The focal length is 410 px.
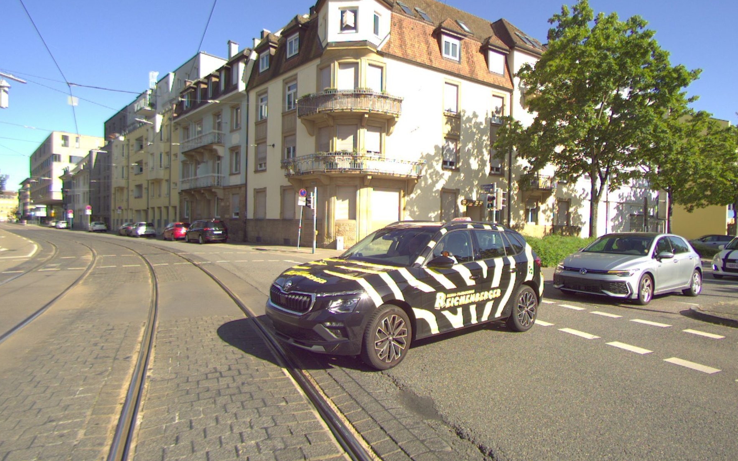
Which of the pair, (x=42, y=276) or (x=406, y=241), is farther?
(x=42, y=276)

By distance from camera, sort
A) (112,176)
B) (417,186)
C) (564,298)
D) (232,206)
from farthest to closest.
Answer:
(112,176) > (232,206) > (417,186) > (564,298)

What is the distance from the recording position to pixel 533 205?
1237 inches

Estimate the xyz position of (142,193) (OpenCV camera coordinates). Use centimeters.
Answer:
(-2759, -439, 4974)

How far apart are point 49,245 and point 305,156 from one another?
14.0 meters

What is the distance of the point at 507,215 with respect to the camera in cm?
2964

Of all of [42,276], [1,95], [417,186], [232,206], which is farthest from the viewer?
[232,206]

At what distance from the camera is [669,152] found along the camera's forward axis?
22.5m

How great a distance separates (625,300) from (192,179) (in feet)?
115

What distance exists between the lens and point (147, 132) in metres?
45.8

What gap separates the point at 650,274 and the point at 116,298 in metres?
10.5

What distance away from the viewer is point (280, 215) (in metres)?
27.4

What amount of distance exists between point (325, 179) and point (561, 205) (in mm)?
20821

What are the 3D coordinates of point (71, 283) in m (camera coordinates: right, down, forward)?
(-6.45, 1.10, 8.89)

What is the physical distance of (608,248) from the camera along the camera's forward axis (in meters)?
8.94

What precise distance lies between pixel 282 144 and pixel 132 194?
35702 mm

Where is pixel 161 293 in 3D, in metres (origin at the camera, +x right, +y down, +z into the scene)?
(-4.05, 1.18, 8.00)

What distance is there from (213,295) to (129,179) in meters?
54.6

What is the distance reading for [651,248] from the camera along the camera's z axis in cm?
874

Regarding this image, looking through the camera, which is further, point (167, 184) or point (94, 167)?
point (94, 167)

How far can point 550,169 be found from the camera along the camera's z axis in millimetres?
32061

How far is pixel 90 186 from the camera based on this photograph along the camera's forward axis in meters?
68.4

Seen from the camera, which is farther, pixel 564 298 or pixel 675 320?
pixel 564 298
